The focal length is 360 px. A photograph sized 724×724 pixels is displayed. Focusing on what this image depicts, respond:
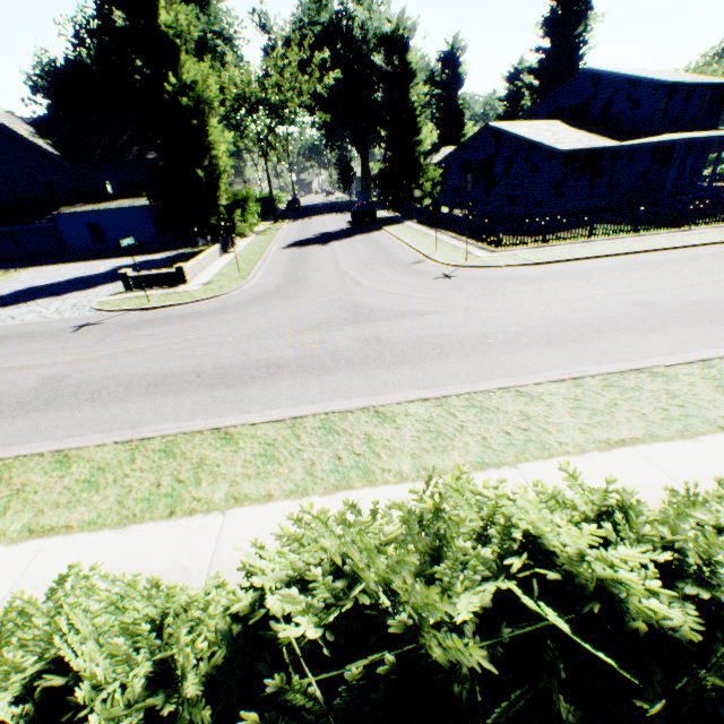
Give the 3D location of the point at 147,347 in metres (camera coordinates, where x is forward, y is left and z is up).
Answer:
(10.52, 6.23, 0.41)

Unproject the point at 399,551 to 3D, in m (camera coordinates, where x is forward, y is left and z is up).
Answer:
(2.54, -0.27, -1.33)

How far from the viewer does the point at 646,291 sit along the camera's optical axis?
1126cm

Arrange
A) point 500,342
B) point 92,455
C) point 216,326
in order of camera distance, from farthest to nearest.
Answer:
1. point 216,326
2. point 500,342
3. point 92,455

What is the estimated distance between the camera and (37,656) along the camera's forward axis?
2.76 metres

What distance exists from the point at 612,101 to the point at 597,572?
38.0 meters

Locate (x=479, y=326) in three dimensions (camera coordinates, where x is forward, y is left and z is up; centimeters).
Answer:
(989, -320, 97)

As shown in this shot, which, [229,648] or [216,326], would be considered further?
[216,326]

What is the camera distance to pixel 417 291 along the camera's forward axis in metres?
13.3

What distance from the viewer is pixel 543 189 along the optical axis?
80.6ft

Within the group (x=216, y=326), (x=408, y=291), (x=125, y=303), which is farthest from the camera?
(x=125, y=303)

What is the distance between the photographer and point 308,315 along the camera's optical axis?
11930 mm

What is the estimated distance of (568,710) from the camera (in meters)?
2.42

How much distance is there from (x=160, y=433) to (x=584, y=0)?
203 feet

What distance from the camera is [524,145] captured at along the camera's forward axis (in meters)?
24.9

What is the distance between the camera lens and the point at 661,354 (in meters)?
7.73

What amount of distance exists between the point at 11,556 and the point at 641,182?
1570 inches

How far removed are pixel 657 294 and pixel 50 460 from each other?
50.5 ft

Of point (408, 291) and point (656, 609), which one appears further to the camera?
point (408, 291)

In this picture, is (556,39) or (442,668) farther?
(556,39)

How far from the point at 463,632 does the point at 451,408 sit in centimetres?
409

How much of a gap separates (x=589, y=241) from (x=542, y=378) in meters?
15.1

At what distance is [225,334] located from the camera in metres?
11.0
